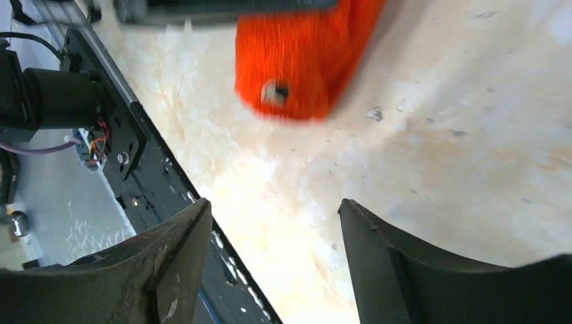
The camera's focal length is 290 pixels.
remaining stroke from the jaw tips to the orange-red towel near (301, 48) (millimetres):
45
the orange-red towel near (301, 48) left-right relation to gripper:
right
